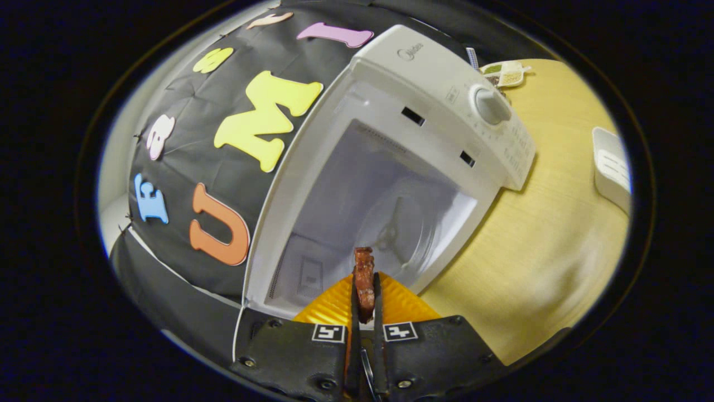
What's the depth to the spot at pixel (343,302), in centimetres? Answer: 9.5 centimetres
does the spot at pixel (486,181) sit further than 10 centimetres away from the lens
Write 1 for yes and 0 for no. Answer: 1
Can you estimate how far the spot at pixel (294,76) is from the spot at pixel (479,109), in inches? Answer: 24.6 inches
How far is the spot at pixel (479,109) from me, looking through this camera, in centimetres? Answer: 11.2 centimetres
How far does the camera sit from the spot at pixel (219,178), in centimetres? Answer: 48.3 centimetres
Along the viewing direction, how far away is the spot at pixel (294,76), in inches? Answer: 17.3 inches
